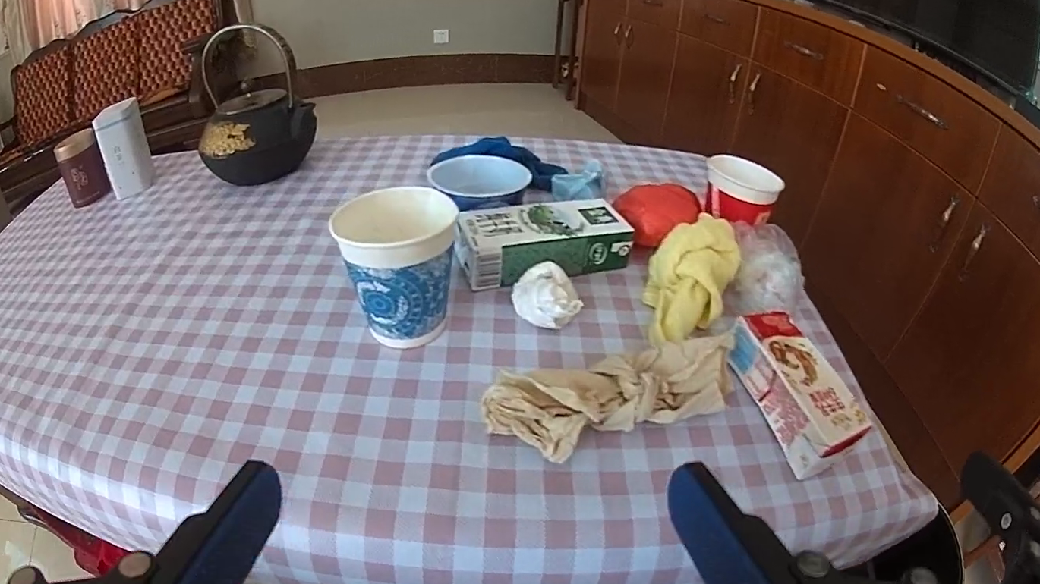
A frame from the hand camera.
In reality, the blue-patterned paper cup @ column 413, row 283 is 6.1 centimetres wide.
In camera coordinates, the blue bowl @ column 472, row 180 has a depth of 40.1 centimetres.
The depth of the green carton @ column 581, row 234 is 32.7 centimetres.
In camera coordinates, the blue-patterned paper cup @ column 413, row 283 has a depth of 25.8 centimetres.
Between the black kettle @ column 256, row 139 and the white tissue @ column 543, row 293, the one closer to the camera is the white tissue.
